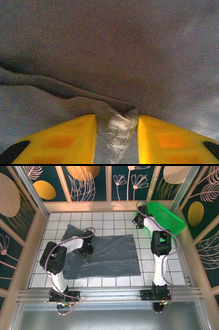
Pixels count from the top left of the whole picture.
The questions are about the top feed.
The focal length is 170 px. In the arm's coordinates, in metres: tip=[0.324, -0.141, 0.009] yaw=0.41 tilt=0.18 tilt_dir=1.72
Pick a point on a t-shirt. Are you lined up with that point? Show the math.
T-shirt: pixel (127, 19)
Where the gripper would land: (116, 122)
Error right in the picture: about 0.005 m
Error up in the picture: about 0.054 m
Picture right, in the arm's axes = (cos(yaw), sin(yaw)) = (cos(0.41), sin(0.41)) = (0.917, 0.399)
Picture up, in the arm's axes = (-sin(yaw), cos(yaw)) = (-0.399, 0.917)
Move = error right * picture right + error up * picture up = 0.005 * (0.917, 0.399) + 0.054 * (-0.399, 0.917) = (-0.017, 0.052) m
Target = tip + move = (0.324, -0.141) + (-0.017, 0.052) = (0.307, -0.089) m
Distance to move = sqrt((-0.017)^2 + 0.052^2) = 0.055 m
Lined up (within 0.02 m)? 0.055 >= 0.02, so no
